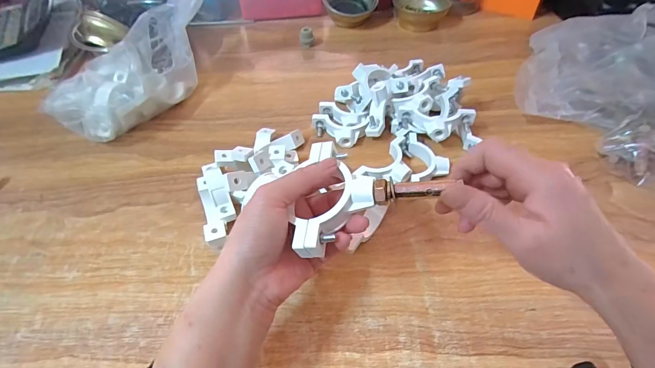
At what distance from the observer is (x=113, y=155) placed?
43.8 cm

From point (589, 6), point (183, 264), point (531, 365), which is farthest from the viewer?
point (589, 6)

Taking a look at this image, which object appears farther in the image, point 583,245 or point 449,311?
point 449,311

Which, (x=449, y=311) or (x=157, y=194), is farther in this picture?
(x=157, y=194)

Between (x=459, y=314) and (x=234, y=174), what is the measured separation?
0.24 meters

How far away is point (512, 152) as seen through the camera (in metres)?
0.21

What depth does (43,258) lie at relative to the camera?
1.128 feet

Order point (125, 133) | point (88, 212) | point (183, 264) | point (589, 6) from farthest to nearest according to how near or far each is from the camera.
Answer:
point (589, 6) > point (125, 133) > point (88, 212) > point (183, 264)

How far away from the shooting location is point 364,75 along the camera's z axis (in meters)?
0.45

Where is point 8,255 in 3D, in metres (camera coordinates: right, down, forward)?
(-0.315, 0.070, 0.348)

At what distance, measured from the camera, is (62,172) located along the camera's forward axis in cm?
42.4

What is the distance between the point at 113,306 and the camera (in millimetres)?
309

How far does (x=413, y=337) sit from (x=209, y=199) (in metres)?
0.23

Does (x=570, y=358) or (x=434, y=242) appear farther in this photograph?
(x=434, y=242)

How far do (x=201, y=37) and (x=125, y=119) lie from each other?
254 millimetres

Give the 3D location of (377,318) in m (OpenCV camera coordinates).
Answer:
(0.042, 0.112, 0.294)

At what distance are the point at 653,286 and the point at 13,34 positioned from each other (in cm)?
81.5

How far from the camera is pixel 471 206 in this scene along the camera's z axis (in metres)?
0.20

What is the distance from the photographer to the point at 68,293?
12.52 inches

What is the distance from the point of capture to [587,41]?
1.563 ft

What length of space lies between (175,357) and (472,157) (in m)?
0.21

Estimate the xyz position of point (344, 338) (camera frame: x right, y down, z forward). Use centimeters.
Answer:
(1.4, 12.5, 28.4)

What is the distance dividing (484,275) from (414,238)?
6.8cm
